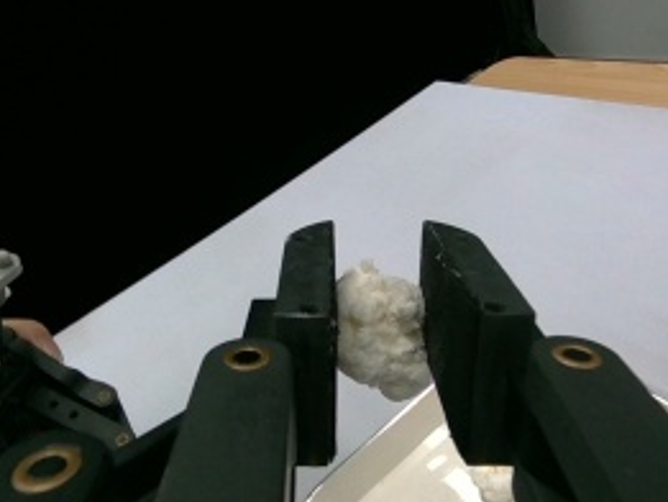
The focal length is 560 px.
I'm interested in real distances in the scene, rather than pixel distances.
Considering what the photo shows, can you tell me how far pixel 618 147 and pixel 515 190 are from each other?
74 mm

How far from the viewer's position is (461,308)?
80 mm

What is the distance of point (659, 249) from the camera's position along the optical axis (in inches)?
11.68

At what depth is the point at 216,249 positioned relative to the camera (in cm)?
51.9

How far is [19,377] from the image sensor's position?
0.208 metres

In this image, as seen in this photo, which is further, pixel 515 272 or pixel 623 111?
pixel 623 111

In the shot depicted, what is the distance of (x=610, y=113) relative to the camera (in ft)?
1.368

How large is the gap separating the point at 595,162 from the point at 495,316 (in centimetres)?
35.0

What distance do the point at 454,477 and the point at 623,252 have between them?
0.515ft

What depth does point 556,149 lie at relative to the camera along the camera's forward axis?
410 mm

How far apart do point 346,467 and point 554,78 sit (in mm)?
441

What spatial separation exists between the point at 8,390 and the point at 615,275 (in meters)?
0.286

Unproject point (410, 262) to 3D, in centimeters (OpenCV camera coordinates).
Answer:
(5.2, 0.8, 37.9)

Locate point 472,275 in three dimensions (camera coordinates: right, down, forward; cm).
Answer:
(2.0, 0.4, 8.2)

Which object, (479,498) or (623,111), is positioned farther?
(623,111)

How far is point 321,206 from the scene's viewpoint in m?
0.499

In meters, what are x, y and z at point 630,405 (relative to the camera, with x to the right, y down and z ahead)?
(0.032, 0.017, 0.061)

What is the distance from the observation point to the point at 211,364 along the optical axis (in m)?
0.067

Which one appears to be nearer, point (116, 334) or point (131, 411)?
point (131, 411)

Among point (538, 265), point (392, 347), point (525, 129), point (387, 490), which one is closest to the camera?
point (392, 347)

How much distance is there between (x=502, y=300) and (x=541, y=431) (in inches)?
0.68

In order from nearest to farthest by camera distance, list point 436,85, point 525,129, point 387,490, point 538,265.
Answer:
point 387,490, point 538,265, point 525,129, point 436,85

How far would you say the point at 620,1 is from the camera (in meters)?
1.188
